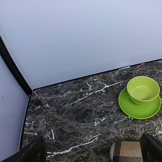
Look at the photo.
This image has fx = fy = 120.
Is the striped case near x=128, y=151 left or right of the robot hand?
right
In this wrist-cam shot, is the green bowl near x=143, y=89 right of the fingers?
Yep
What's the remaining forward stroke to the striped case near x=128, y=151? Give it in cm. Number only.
8.8
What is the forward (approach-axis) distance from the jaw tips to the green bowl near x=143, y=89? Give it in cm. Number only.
29.1
